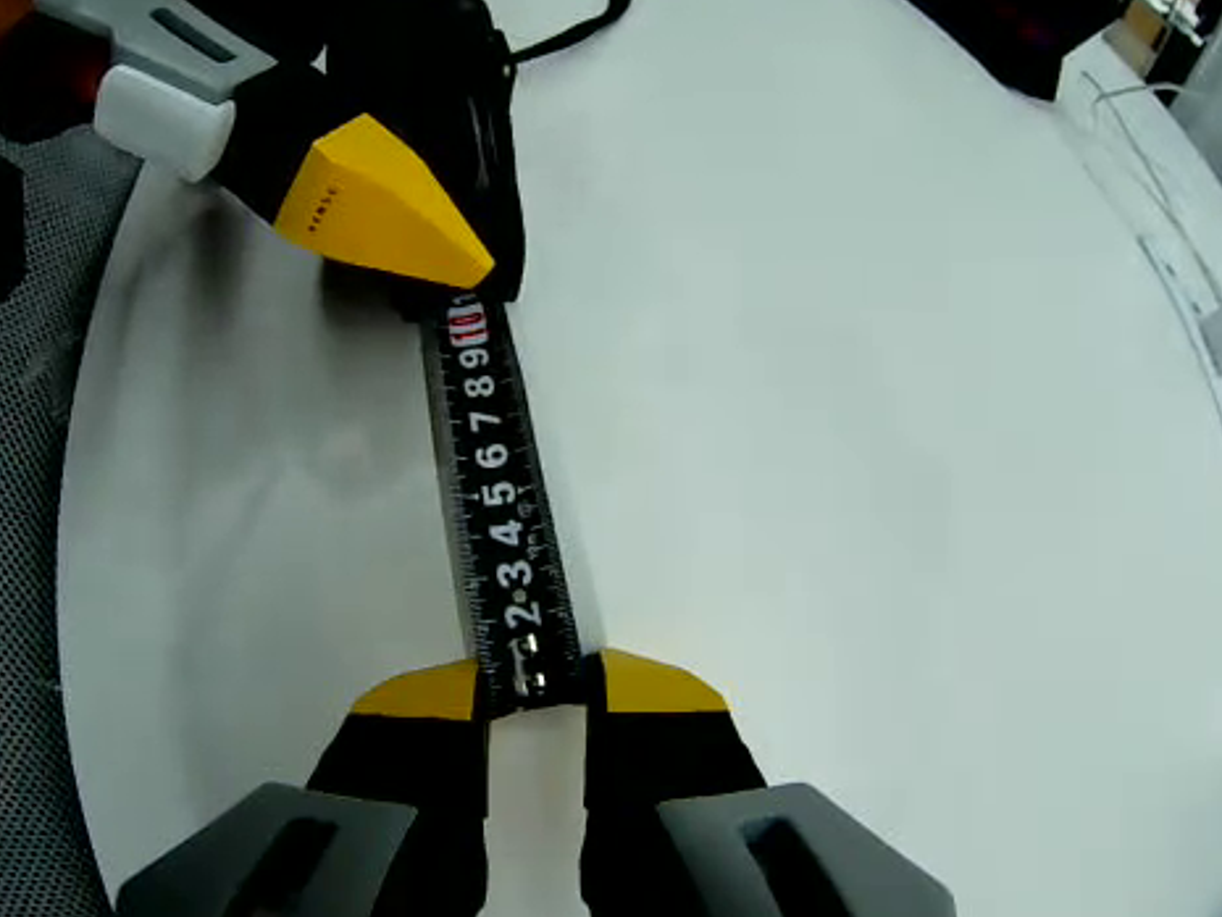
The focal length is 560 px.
Query: Tell me how wide the tape measure at (508,560) is. Reply in plain English.
Result: From the image, the width of the tape measure at (508,560) is estimated at 2 cm.
Query: Depth reading at the tape measure at (508,560)? Reply in plain English.
Result: The camera sees the tape measure at (508,560) at a depth of 12 cm.
